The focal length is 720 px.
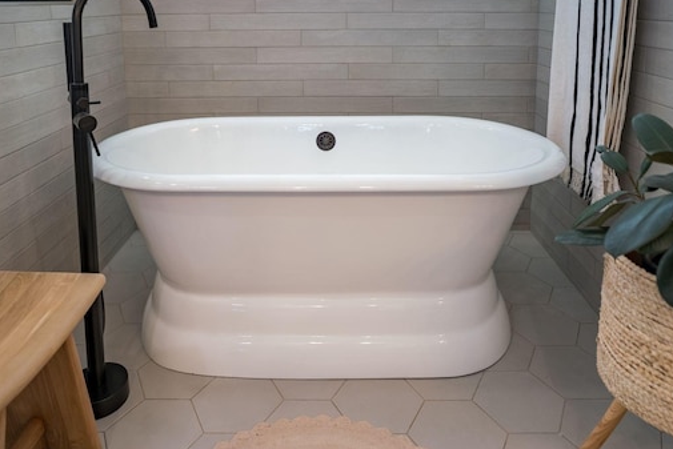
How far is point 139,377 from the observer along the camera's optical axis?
7.75ft

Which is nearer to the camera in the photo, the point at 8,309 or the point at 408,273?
the point at 8,309

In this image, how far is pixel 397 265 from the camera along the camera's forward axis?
2324 mm

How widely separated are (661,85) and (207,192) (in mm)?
1463

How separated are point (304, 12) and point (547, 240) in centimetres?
157

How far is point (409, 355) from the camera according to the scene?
2373mm

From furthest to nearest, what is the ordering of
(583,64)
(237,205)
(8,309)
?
(583,64) > (237,205) > (8,309)

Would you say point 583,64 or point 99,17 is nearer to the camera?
point 583,64

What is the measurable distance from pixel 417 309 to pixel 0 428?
1377mm

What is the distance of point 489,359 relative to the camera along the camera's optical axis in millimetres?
2448

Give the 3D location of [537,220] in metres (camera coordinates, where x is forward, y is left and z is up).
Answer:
(3.64, -1.00, 0.02)

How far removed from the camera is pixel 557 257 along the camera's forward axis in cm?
331

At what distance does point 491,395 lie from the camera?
228 cm

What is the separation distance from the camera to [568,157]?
277cm

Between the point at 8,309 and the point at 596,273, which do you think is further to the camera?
the point at 596,273

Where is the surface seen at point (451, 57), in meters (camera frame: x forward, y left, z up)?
(3.47, -0.54, 0.79)

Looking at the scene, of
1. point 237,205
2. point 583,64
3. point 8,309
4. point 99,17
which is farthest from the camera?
point 99,17

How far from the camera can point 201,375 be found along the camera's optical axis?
7.81 ft

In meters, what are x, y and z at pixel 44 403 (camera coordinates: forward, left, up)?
(1.83, 0.75, -0.46)

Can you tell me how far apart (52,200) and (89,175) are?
635 mm

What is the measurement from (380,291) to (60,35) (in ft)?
5.00

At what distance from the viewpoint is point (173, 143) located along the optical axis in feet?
9.65

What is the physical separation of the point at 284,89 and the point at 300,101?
3.8 inches
